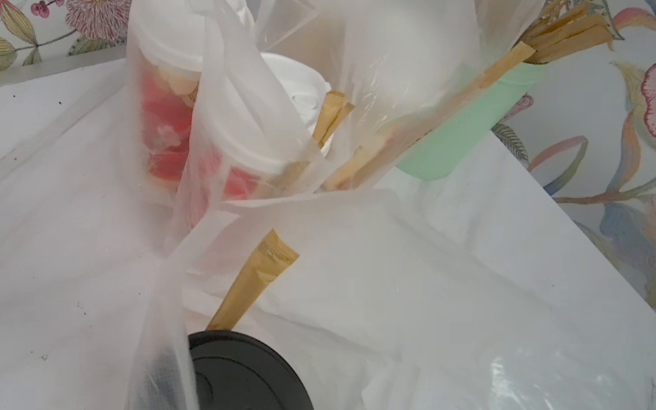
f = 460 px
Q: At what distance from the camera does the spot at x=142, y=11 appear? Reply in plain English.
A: I'd say 0.304 metres.
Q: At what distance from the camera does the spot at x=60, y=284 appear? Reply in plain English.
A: I'd say 0.347 metres.
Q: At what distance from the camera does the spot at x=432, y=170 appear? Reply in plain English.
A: I'd say 0.585 metres.
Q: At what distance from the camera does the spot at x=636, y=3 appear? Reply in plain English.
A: I'd say 0.632 metres.
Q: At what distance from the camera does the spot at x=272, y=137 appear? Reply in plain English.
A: I'd say 0.276 metres.
